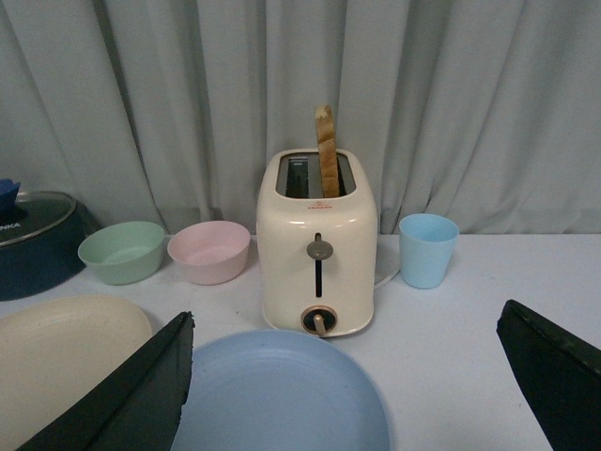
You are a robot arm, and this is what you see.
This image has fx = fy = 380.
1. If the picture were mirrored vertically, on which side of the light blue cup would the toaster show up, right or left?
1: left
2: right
1: left
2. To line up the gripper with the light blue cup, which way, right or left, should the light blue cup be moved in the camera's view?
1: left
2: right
1: left
